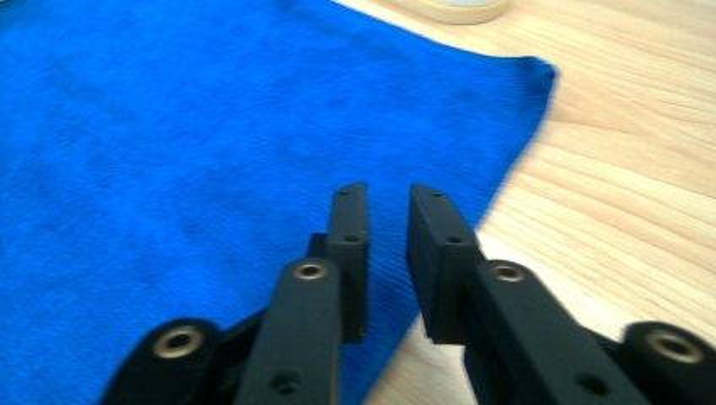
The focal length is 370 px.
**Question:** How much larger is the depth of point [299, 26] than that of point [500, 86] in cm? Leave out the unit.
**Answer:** 2.8

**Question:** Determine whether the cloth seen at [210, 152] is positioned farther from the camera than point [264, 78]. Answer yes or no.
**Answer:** no

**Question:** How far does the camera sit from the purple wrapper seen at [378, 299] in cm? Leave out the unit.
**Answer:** not in this picture

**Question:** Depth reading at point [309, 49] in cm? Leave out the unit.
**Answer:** 19.5

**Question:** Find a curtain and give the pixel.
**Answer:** no curtain in this image

